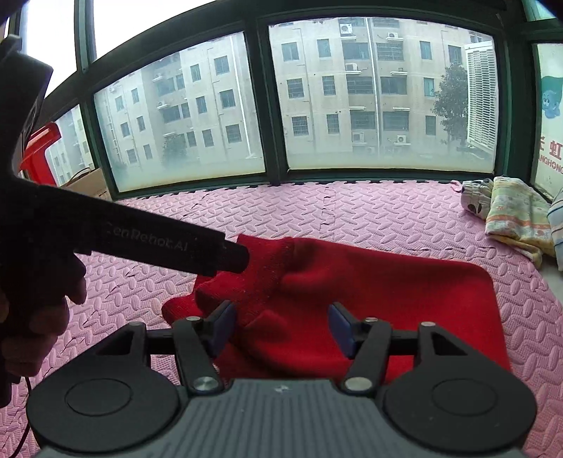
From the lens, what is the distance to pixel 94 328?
0.873 feet

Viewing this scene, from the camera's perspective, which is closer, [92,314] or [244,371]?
[244,371]

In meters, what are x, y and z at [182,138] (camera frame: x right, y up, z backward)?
(-0.278, 0.298, -0.664)

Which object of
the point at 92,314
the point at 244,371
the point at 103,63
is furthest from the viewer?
the point at 103,63

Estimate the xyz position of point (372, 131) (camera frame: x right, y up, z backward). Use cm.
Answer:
(21.8, 26.7, -55.8)

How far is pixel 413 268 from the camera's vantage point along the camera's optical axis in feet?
0.647

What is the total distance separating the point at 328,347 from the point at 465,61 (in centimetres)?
69.1

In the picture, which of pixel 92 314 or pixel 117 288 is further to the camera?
pixel 117 288

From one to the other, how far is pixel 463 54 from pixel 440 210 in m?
0.419

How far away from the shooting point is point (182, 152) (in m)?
0.689

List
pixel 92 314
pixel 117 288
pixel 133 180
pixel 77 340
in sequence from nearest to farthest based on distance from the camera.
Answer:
pixel 77 340
pixel 92 314
pixel 117 288
pixel 133 180

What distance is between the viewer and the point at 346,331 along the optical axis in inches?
3.79

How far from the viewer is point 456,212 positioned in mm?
393

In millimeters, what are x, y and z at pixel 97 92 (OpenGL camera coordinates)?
(-614, 508, -606)

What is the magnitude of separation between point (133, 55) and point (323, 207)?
67.5cm

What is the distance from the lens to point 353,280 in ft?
0.632

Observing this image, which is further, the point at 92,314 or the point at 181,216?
the point at 181,216

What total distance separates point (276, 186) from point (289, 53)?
0.327 meters

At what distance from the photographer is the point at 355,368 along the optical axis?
6.1cm

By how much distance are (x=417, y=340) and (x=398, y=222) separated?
0.352 m

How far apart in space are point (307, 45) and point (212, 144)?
35.9 cm

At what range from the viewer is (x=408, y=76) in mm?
461

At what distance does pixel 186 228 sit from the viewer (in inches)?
4.36
